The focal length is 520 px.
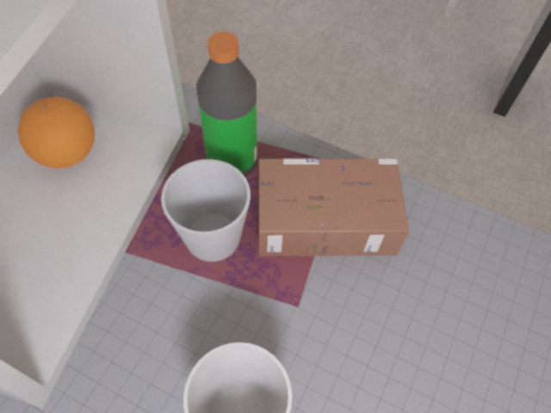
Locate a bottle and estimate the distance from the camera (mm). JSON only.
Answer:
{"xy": [228, 105], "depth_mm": 540}

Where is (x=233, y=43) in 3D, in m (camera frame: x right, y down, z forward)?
(-0.040, -0.158, 0.507)

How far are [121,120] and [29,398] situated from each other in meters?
0.350

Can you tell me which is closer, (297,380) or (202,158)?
(297,380)

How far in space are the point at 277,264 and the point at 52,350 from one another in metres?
0.250

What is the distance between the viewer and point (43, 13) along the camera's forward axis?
1.160 ft

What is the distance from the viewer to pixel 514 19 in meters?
2.035

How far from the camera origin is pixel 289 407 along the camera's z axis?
435 mm

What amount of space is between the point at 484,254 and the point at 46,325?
0.490m

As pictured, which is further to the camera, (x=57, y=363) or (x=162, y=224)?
(x=162, y=224)

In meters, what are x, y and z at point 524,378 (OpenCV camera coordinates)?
(0.257, 0.177, 0.541)

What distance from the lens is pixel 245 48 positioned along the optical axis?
1.917 m

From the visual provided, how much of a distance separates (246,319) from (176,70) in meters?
0.291

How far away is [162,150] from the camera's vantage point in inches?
25.88

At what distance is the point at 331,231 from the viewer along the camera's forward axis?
1.822ft

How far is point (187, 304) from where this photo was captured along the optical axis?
573 millimetres

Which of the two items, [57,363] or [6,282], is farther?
[6,282]

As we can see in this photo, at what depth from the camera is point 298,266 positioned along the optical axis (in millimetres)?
599
